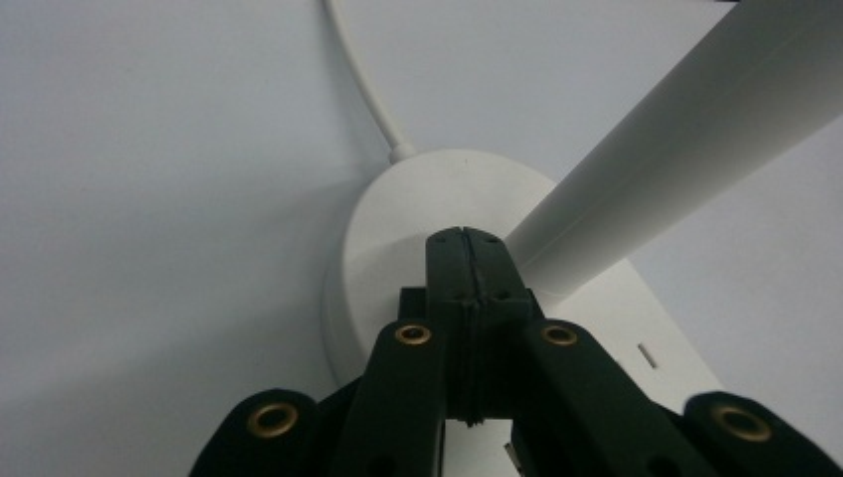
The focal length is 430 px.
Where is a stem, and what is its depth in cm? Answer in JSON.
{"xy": [674, 140], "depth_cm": 6.9}
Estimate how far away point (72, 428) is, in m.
0.096
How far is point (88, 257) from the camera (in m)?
0.114
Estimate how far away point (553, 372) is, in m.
0.062
